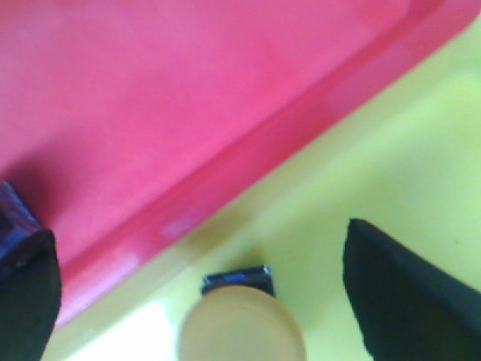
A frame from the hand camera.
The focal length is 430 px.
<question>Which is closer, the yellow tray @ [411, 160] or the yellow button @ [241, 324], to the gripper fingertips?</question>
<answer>the yellow button</answer>
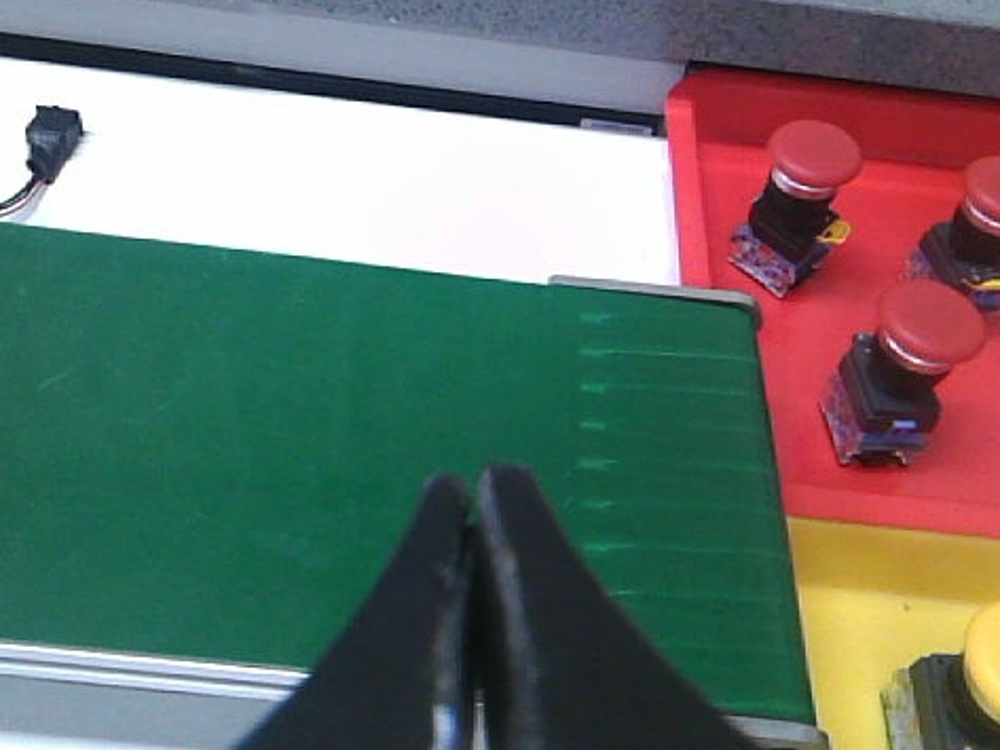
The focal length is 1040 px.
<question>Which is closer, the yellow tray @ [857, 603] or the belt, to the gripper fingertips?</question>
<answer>the belt</answer>
